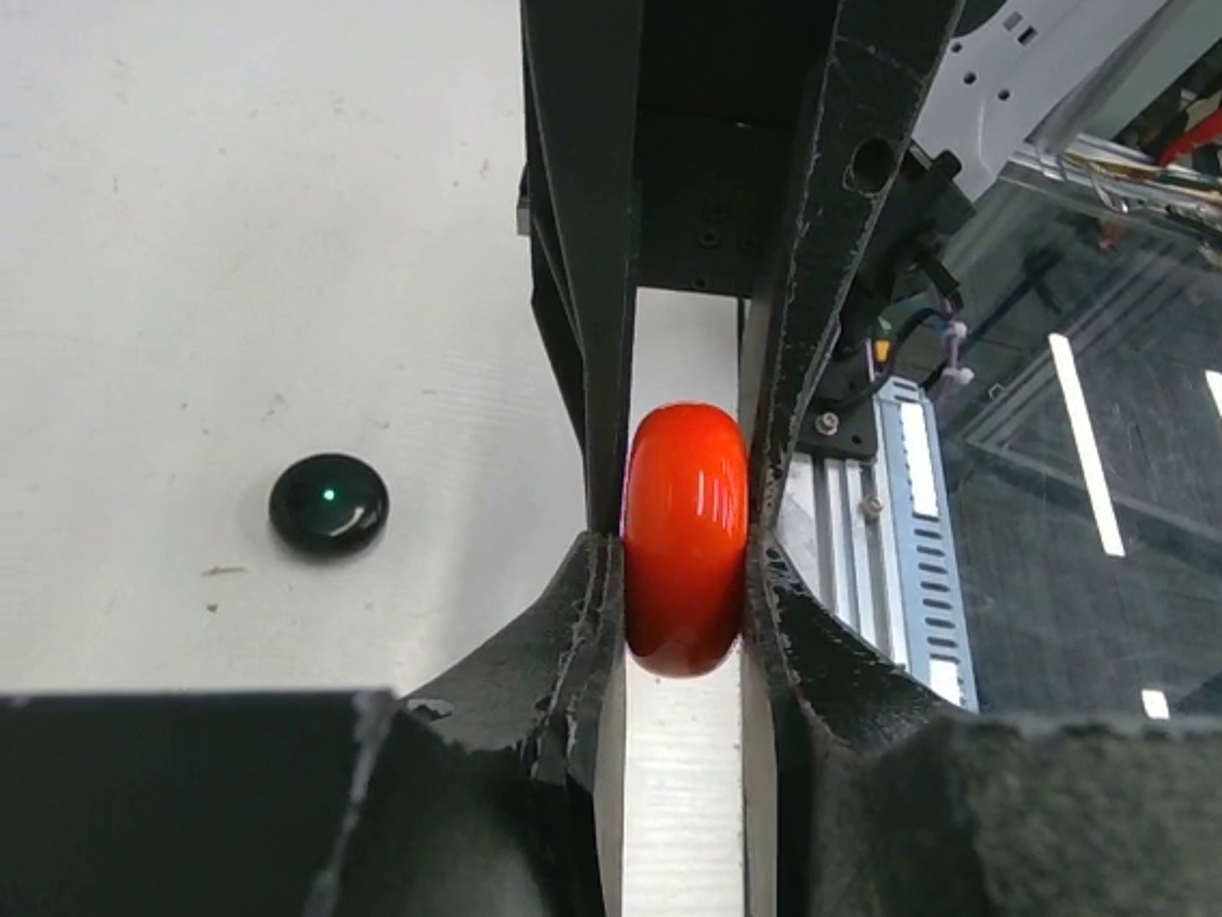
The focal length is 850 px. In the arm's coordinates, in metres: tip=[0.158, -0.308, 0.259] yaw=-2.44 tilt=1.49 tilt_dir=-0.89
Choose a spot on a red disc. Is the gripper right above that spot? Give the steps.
Red disc: pixel (685, 478)
Where the gripper would land: (520, 822)
Offset right in the picture ≈ -0.006 m (measured in the arm's xy plane; from this camera angle, the point appears right of the landing spot)
Offset up in the picture ≈ 0.002 m
Picture right, in the arm's axes = (cos(yaw), sin(yaw)) = (cos(-2.44), sin(-2.44)) = (-0.764, -0.645)
Picture up, in the arm's axes = (-sin(yaw), cos(yaw)) = (0.645, -0.764)
Move = offset right * picture right + offset up * picture up = -0.006 * (-0.764, -0.645) + 0.002 * (0.645, -0.764) = (0.006, 0.002) m
New position = tip + move = (0.158, -0.308) + (0.006, 0.002) = (0.164, -0.306) m
Length of the move = sqrt(0.006^2 + 0.002^2) = 0.006 m
Lined up (within 0.02 m)? 0.006 < 0.02, so yes
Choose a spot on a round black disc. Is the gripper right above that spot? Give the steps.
Round black disc: pixel (328, 504)
Where the gripper would land: (520, 822)
Offset right in the picture ≈ -0.100 m
Offset up in the picture ≈ 0.116 m
Picture right, in the arm's axes = (cos(yaw), sin(yaw)) = (cos(-2.44), sin(-2.44)) = (-0.764, -0.645)
Picture up, in the arm's axes = (-sin(yaw), cos(yaw)) = (0.645, -0.764)
Move = offset right * picture right + offset up * picture up = -0.100 * (-0.764, -0.645) + 0.116 * (0.645, -0.764) = (0.151, -0.024) m
New position = tip + move = (0.158, -0.308) + (0.151, -0.024) = (0.309, -0.332) m
Length of the move = sqrt(0.151^2 + (-0.024)^2) = 0.153 m
Lined up (within 0.02 m)? 0.153 >= 0.02, so no
